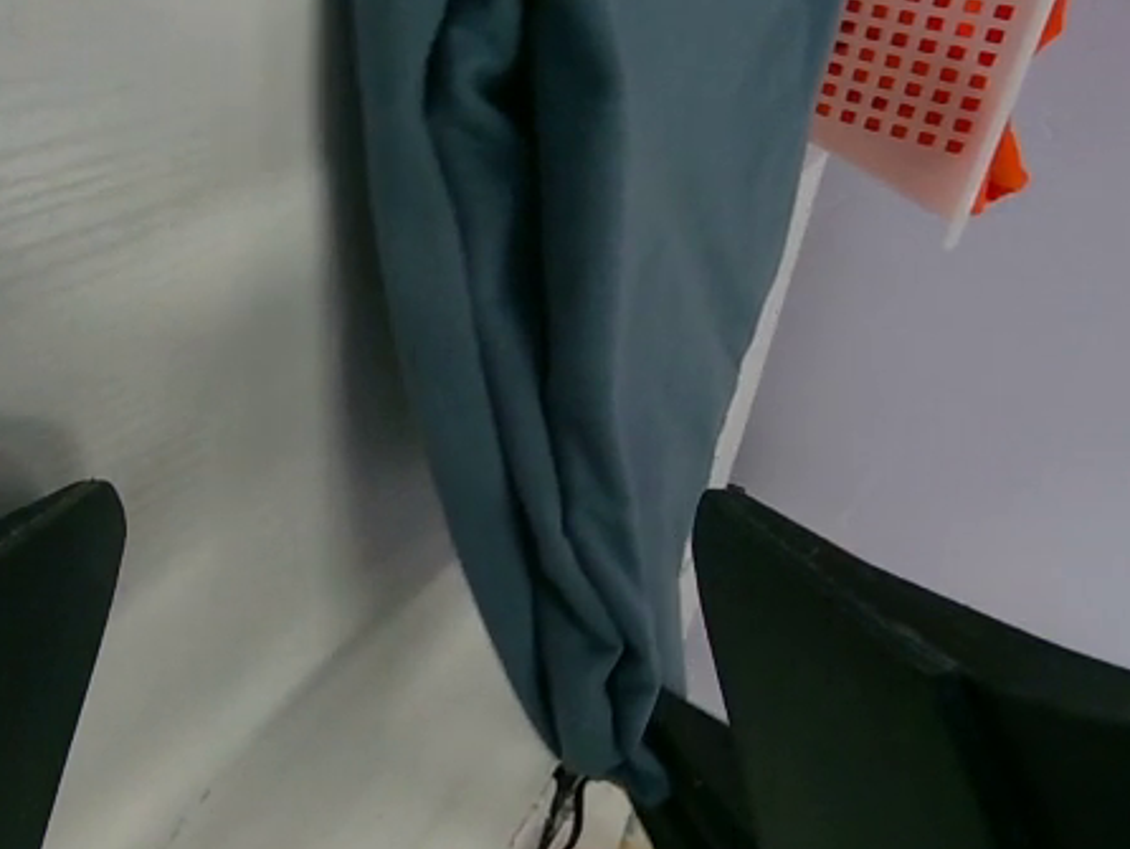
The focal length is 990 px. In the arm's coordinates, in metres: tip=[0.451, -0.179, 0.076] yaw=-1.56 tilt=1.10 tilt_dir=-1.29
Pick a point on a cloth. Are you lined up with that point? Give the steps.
Cloth: at (591, 31)
Spot straight below the gripper: (177, 417)
Offset right in the image ≈ 0.065 m
Offset up in the image ≈ 0.053 m
Image right, in the arm's axes = (cos(yaw), sin(yaw)) = (cos(-1.56), sin(-1.56)) = (0.011, -1.000)
Image up, in the arm's axes = (-sin(yaw), cos(yaw)) = (1.000, 0.011)
Move = offset right × image right + offset up × image up = 0.065 × (0.011, -1.000) + 0.053 × (1.000, 0.011) = (0.054, -0.064) m
New position = tip + move = (0.451, -0.179) + (0.054, -0.064) = (0.505, -0.243) m
Length of the move = √(0.054² + (-0.064)²) = 0.084 m
Lined up (within 0.02 m)? 0.084 ≥ 0.02, so no
